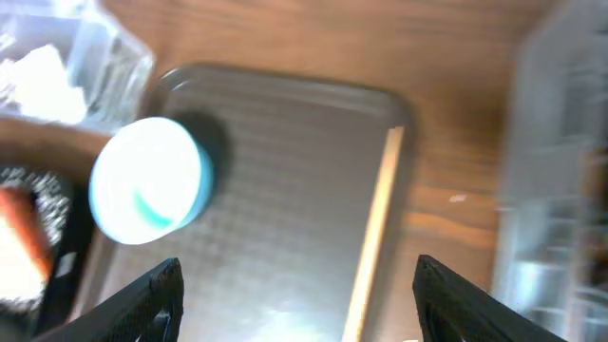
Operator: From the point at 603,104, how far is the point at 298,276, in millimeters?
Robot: 288mm.
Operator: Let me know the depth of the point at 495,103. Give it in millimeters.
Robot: 274mm.
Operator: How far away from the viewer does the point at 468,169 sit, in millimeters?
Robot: 271mm.
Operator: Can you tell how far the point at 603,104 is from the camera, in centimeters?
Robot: 24.1cm.
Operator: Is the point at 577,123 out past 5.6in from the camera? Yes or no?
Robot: Yes.
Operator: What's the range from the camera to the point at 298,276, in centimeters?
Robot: 28.8cm.
